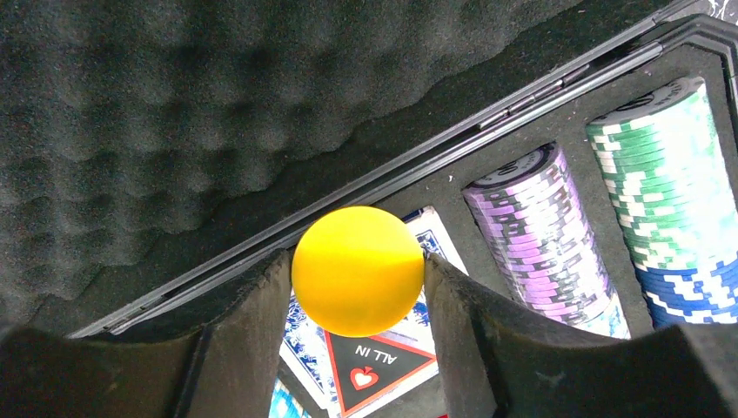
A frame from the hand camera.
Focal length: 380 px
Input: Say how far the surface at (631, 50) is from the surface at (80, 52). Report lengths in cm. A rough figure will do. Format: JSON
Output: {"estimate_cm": 17}
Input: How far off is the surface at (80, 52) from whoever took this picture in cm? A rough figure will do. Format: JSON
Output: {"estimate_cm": 10}
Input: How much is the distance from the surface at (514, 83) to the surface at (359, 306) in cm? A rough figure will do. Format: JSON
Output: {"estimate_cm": 10}
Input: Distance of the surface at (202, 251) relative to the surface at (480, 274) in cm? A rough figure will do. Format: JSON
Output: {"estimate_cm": 12}
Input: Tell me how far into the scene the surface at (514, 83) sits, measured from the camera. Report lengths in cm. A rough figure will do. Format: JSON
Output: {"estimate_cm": 13}
